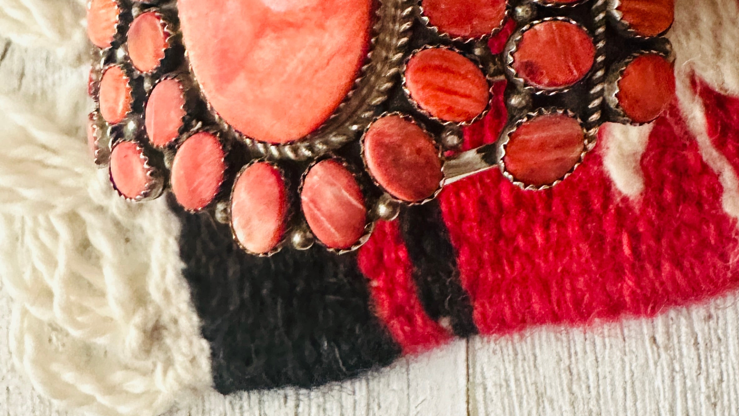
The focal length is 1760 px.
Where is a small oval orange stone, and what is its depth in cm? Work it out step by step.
Location: (402, 158)
Endpoints: (374, 122), (431, 196)
Size in pixels = √((431 - 374)² + (196 - 122)²) = 93 px
Real size ≈ 1.0 cm
Depth = focal length × real size / size in pixels = 1760 × 1.0 / 93 = 18.9 cm
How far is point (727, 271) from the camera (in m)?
0.228
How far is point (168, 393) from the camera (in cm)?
25.3
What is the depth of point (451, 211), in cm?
24.5
